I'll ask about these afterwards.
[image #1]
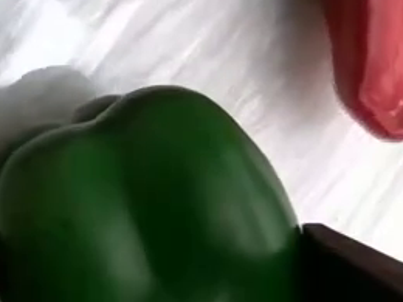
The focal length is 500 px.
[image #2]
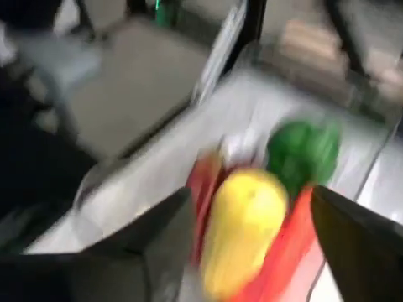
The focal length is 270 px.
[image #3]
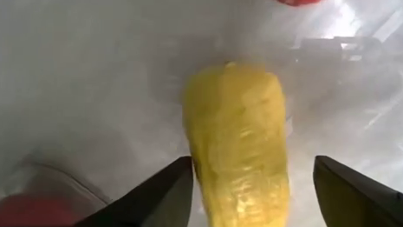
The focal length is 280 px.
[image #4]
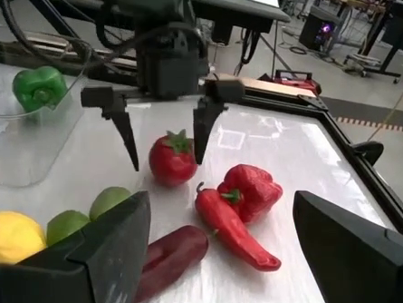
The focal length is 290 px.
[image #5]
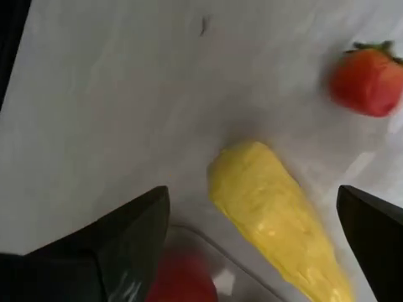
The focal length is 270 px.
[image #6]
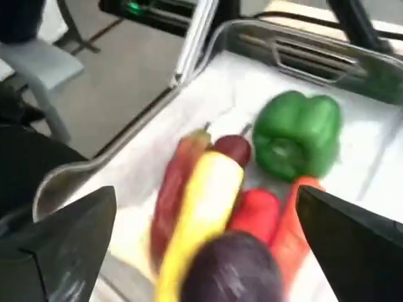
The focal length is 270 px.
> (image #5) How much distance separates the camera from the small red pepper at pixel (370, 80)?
0.105 m from the camera.
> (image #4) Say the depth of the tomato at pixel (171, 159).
That's 0.362 m.
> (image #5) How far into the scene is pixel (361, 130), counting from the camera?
0.135 m from the camera.
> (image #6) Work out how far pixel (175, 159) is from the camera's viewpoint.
0.241 m from the camera.
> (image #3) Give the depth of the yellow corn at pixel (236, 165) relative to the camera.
0.092 m.
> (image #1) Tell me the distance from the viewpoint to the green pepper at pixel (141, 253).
0.093 m.
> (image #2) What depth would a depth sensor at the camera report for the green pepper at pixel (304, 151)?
Estimated at 0.247 m.
